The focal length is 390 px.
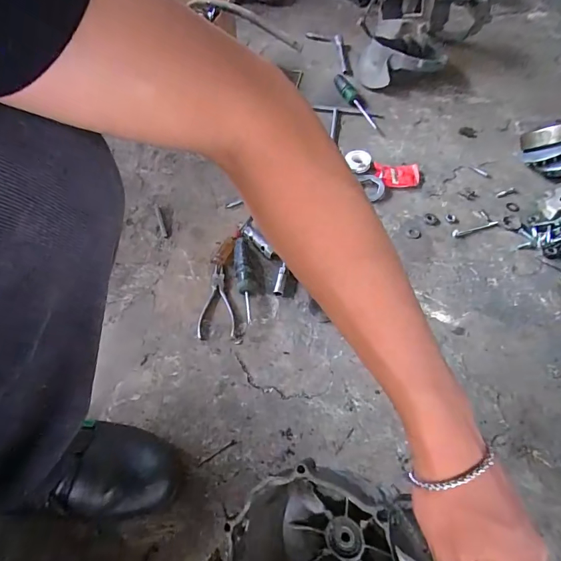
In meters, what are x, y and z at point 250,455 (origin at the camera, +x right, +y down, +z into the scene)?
(-0.038, 0.217, 0.485)

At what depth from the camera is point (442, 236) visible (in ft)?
2.248

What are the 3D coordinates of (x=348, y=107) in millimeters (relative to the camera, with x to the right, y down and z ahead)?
(158, -403, 913)

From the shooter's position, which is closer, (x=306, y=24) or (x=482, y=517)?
(x=482, y=517)

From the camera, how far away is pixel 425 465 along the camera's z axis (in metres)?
0.243

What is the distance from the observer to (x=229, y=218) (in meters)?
0.708

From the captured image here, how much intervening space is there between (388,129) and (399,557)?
789 millimetres

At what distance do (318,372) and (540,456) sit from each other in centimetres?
29.2

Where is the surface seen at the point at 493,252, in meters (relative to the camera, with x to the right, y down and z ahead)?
(0.364, -0.049, 0.670)

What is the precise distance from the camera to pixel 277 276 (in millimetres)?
619

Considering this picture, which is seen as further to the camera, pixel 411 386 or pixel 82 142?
pixel 411 386

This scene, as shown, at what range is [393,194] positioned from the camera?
74.1 cm

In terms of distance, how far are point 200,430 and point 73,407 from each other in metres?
0.243

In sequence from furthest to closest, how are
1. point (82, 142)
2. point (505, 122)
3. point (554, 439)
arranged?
point (505, 122), point (554, 439), point (82, 142)

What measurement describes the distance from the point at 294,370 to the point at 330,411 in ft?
0.245

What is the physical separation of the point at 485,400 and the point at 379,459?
0.168 meters

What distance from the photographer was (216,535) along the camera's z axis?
0.437 meters

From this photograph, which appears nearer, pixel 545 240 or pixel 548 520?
pixel 548 520

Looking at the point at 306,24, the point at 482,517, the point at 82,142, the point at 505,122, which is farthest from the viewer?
the point at 306,24

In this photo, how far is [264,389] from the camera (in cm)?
53.4

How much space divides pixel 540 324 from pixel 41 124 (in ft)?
2.198

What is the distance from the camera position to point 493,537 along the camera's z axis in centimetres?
23.1

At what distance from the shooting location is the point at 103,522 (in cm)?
42.5
